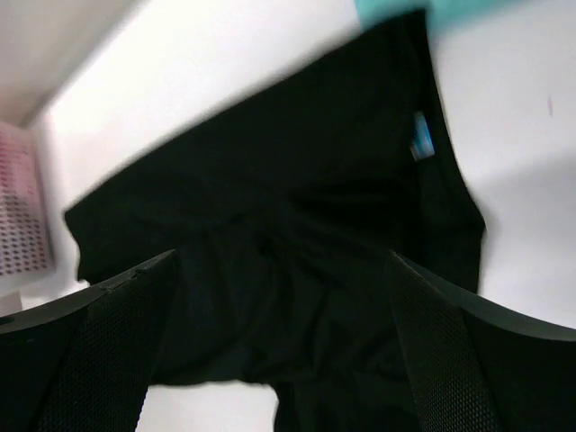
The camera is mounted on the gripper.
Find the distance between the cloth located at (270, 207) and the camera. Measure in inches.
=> Its depth is about 13.5 in.
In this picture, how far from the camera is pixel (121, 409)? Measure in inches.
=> Maybe 4.0 in.
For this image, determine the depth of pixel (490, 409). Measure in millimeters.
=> Looks like 70 mm.
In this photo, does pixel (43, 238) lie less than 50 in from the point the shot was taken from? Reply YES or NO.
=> YES
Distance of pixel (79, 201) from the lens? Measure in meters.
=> Roughly 0.545 m from the viewpoint.
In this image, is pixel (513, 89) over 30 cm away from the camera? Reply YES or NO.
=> NO
